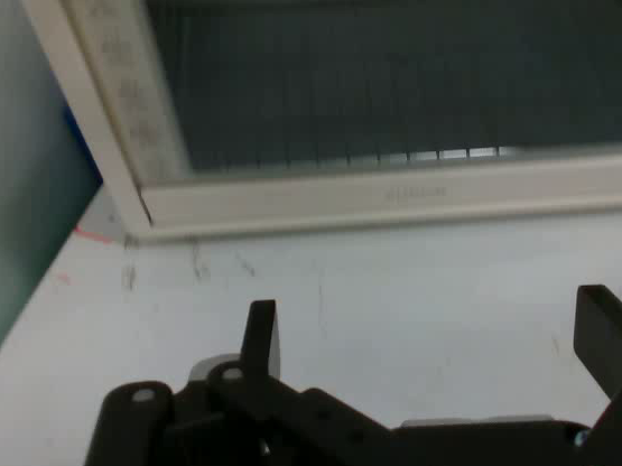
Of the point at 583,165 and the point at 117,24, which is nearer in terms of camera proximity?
the point at 117,24

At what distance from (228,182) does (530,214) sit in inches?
8.53

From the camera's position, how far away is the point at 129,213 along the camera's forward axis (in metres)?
0.468

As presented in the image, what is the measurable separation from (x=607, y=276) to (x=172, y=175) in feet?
0.962

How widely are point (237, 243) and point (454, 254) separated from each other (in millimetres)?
153

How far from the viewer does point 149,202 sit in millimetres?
463

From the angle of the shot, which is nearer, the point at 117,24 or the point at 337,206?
the point at 117,24

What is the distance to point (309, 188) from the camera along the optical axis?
0.463 meters

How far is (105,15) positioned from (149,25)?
0.074 feet

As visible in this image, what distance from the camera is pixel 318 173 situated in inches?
18.14

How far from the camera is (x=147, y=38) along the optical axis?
36.4 cm

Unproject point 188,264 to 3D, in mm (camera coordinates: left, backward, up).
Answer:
(85, -473, -22)

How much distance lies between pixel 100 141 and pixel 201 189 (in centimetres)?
7.5

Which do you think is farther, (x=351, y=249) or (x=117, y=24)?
(x=351, y=249)

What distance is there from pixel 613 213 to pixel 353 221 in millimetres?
184

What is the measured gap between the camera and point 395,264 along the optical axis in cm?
46.2

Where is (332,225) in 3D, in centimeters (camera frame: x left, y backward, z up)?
(-1.5, -48.5, 0.5)

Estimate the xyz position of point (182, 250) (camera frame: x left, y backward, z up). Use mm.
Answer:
(91, -482, -12)

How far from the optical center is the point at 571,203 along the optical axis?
0.478 metres

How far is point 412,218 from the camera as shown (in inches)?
19.10

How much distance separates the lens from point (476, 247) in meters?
0.468
